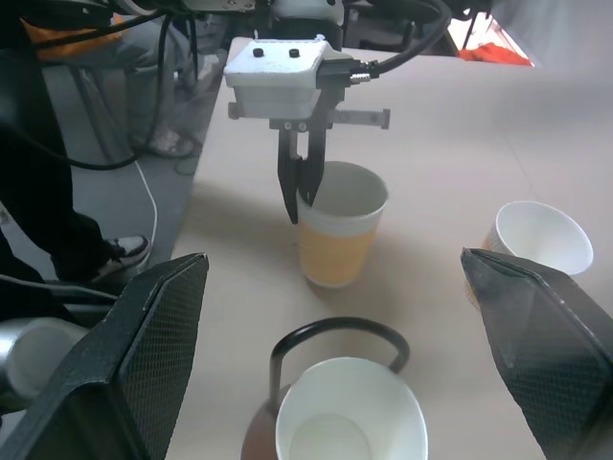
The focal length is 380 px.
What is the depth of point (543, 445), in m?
0.070
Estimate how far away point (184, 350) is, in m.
0.080
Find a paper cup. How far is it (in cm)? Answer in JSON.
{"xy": [337, 229], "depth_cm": 27.9}
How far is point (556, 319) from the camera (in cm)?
6.6
